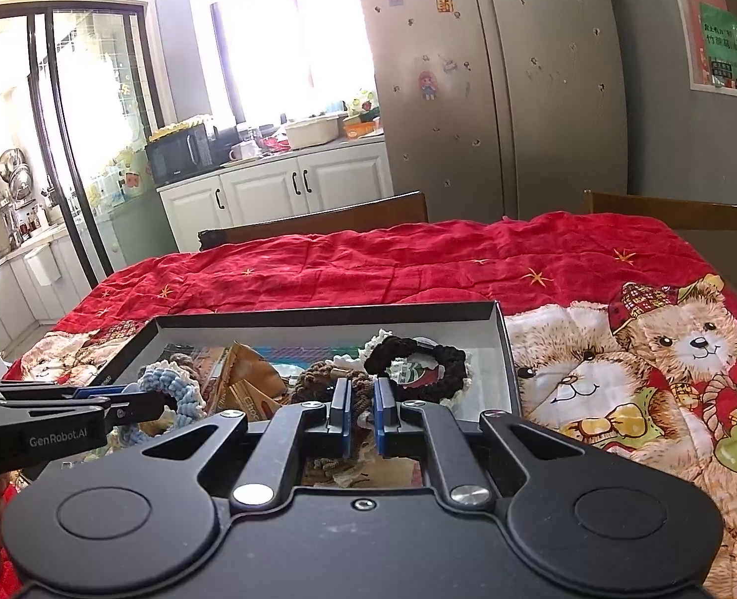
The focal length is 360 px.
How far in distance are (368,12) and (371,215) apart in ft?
2.84

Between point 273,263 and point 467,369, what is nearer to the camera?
point 467,369

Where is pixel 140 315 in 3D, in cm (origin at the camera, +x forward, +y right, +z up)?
(42.3, -30.2, -2.2)

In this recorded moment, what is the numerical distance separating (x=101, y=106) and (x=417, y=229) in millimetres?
2142

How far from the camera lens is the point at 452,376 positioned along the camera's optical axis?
0.700ft

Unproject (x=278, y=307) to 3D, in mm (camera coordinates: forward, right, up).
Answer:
(378, -93, -9)

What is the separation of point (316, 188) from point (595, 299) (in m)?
1.57

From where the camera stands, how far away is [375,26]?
0.98 metres

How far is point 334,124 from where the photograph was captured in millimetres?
1700

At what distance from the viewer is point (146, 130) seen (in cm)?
182.9

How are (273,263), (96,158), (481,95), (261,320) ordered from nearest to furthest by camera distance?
(261,320)
(273,263)
(481,95)
(96,158)

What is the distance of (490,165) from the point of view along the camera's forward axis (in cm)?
117.3

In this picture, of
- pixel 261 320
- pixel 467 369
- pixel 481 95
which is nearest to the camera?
pixel 467 369

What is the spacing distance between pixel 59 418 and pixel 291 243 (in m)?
0.41

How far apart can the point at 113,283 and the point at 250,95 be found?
1851 mm

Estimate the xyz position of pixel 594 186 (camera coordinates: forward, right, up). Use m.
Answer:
(1.119, 0.825, 0.409)

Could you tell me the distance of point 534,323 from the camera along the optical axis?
27.2cm

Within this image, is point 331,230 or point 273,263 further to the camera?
point 331,230

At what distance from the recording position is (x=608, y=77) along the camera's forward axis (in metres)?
0.91

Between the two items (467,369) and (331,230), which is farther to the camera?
(331,230)

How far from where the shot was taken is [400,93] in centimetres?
110.0

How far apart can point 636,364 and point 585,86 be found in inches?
47.66

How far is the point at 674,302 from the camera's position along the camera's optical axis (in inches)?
9.96
